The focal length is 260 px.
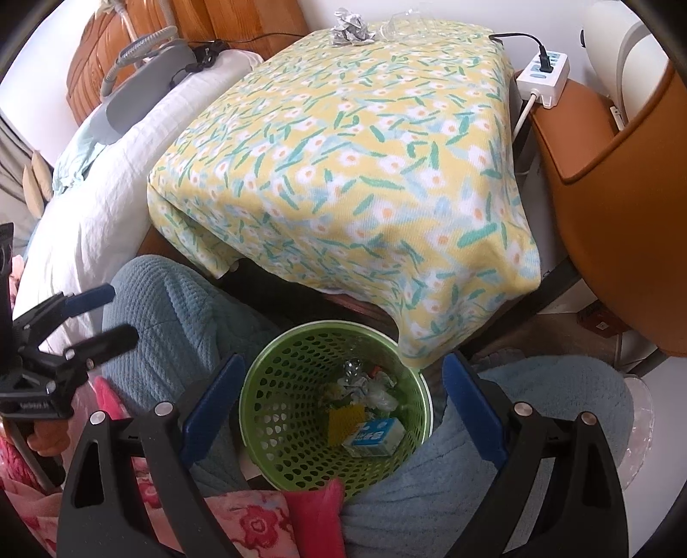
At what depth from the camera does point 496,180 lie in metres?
0.144

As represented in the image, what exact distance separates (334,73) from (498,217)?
260mm

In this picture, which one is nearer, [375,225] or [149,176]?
[375,225]

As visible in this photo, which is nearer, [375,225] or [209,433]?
[209,433]

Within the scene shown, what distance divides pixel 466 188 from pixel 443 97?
11.6cm

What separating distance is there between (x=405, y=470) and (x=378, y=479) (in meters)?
0.178

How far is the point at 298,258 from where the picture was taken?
0.304 metres

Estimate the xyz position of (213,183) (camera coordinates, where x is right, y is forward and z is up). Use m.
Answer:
(-0.122, 0.216, 0.093)

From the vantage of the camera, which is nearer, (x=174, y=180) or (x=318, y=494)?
(x=318, y=494)

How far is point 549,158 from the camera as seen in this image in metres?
0.202

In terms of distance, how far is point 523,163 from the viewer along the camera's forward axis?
0.523 meters

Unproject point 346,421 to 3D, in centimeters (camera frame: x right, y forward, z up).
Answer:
(0.7, 49.3, -28.8)

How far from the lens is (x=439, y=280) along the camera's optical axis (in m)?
0.160

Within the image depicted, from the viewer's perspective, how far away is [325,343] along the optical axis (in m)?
0.409

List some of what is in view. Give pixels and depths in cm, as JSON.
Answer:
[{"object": "round green perforated plastic bin", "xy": [275, 412], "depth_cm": 40.0}]

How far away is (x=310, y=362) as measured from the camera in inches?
17.98

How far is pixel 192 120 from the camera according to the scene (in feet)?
1.026

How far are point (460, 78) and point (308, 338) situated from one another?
0.389m
